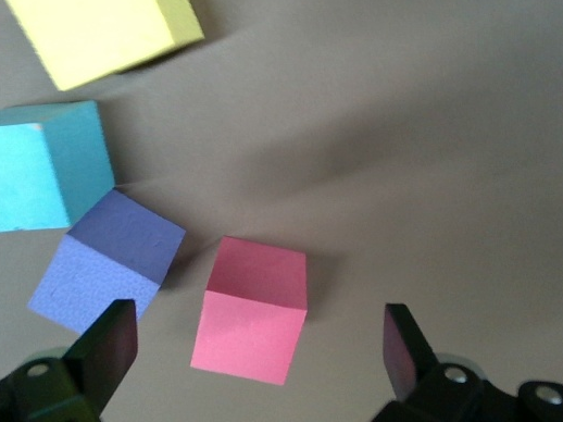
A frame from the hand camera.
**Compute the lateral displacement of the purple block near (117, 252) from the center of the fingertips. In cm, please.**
left by 9 cm

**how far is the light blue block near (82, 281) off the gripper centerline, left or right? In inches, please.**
left by 4 in

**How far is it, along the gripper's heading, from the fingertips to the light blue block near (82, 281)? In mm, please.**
71 mm

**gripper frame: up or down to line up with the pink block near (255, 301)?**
down

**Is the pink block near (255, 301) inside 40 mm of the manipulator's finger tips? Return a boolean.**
false

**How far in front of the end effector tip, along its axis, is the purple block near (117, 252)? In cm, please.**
7 cm

